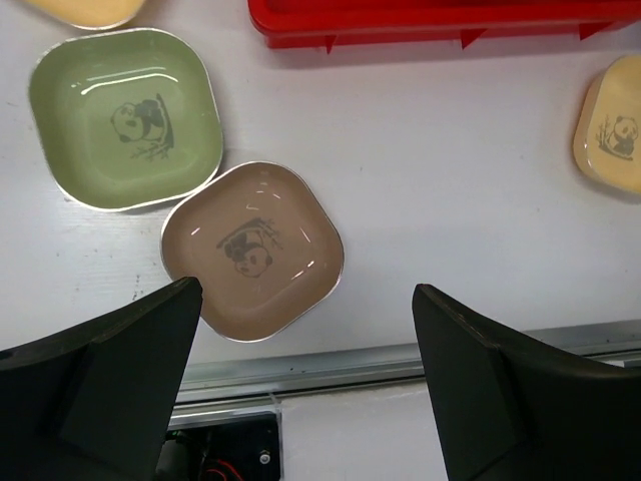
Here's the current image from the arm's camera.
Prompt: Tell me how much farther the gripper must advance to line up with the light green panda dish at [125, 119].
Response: 9.0 inches

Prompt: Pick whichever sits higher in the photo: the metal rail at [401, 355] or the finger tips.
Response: the finger tips

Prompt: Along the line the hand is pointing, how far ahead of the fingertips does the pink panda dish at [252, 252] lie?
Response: 6.0 inches

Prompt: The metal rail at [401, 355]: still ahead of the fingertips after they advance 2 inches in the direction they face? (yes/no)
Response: yes

